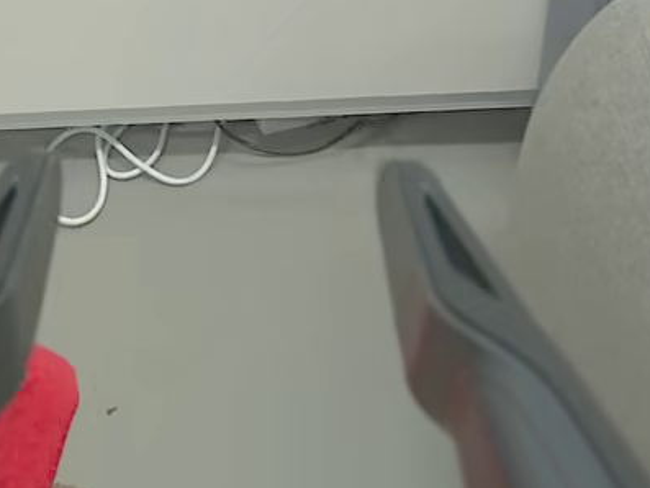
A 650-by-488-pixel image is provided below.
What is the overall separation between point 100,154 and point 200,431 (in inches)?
14.18

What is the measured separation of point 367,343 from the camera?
688 mm

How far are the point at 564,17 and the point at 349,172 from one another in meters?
0.255

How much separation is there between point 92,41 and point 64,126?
18.0cm

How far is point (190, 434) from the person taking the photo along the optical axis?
0.630 m

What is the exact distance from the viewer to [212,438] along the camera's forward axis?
62.8 cm

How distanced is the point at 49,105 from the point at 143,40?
133 millimetres

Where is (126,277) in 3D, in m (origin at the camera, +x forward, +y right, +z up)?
(0.743, -0.186, -0.032)

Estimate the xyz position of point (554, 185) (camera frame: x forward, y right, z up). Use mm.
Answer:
(430, 116, 31)

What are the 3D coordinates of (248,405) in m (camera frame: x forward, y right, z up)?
(0.649, -0.063, -0.126)

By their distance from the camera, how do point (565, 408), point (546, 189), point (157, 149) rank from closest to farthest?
point (565, 408) → point (546, 189) → point (157, 149)

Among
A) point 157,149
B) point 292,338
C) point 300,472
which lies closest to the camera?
point 300,472

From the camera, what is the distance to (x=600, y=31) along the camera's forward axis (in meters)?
0.438

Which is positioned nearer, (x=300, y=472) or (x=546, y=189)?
(x=546, y=189)

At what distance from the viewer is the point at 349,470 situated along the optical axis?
0.609m

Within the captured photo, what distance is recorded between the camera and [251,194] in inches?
32.34

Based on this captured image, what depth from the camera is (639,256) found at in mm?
336

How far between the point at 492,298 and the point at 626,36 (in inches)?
14.55

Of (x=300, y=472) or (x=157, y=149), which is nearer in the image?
(x=300, y=472)

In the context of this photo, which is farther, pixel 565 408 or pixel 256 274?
pixel 256 274

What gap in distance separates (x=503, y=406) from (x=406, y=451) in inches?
22.22

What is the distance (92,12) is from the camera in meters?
0.714

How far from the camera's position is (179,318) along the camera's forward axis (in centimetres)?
70.9
